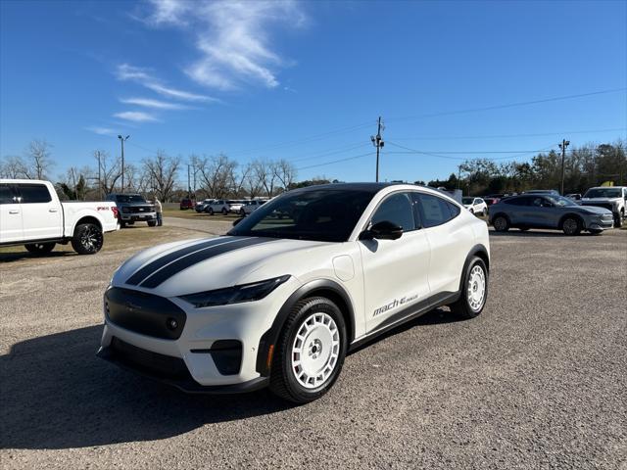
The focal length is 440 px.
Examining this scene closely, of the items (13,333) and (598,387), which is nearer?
(598,387)

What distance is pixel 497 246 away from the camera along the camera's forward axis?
13.2 meters

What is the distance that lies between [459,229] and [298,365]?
2.92 meters

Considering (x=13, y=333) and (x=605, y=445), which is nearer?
(x=605, y=445)

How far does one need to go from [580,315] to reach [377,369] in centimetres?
325

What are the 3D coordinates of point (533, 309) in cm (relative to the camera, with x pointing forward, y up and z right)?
(580, -99, 290)

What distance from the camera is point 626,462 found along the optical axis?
249cm

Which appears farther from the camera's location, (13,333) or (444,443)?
(13,333)

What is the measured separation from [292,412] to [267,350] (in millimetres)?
567

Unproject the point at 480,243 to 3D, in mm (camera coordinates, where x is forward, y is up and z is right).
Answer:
(5516, -104, 2093)

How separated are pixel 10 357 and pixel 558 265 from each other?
9.59 metres

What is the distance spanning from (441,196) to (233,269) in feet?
10.2

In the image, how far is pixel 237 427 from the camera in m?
2.93

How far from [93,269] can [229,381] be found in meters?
7.61

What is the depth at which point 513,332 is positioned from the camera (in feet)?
16.0

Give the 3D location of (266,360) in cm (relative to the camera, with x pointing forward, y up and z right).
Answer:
(292, -83, -31)

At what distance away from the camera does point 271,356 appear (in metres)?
2.95

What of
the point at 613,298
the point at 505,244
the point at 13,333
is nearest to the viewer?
the point at 13,333

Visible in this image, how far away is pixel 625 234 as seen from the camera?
17.1m

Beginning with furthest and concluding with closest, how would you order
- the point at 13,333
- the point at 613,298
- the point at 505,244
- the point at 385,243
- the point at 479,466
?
the point at 505,244, the point at 613,298, the point at 13,333, the point at 385,243, the point at 479,466

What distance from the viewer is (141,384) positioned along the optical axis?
11.9 feet

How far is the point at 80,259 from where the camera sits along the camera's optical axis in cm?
1088

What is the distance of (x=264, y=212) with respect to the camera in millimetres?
4574
